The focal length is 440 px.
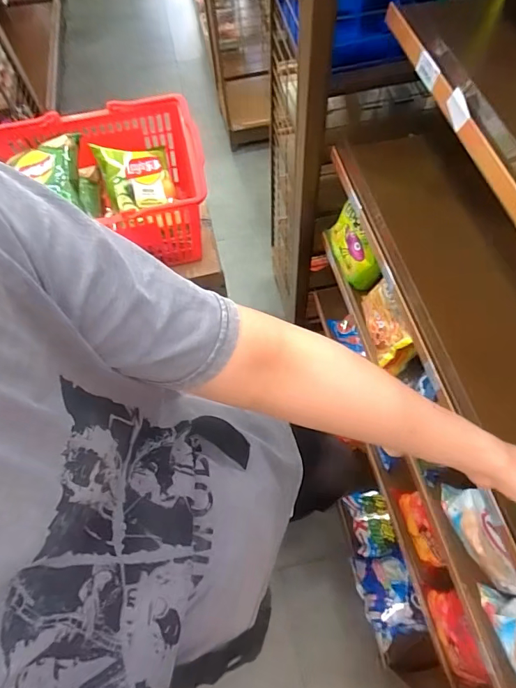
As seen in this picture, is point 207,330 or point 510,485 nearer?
point 207,330

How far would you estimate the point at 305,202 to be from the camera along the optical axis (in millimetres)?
1121

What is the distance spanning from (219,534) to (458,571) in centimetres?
50.3

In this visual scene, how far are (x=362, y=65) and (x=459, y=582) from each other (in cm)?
87.6

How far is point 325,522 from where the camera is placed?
142.1 cm

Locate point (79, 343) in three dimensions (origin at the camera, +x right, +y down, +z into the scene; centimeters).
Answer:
(-11.1, 0.0, 27.8)

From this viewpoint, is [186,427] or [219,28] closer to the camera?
[186,427]

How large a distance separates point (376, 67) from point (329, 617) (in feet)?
4.435

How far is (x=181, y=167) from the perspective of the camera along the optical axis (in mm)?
1021

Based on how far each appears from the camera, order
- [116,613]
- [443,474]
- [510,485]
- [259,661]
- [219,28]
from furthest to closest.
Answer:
[219,28], [259,661], [443,474], [510,485], [116,613]

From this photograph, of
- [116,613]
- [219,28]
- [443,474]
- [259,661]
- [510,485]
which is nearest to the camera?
[116,613]

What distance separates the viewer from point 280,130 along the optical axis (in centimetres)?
109.0

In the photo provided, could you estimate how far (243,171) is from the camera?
2.014 meters

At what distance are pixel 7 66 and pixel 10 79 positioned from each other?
0.047m

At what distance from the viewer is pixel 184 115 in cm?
92.3

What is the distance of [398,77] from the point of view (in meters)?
0.773

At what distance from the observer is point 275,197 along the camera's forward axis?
1.312m

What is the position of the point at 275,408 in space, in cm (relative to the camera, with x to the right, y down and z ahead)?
(1.5, 5.7, 39.0)

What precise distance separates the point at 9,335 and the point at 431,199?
0.751 meters

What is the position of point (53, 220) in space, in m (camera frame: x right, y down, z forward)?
(-0.126, -0.076, 0.273)

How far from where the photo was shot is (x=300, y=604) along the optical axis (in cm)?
131.4

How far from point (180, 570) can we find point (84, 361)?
0.214 metres

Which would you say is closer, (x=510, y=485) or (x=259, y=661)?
(x=510, y=485)
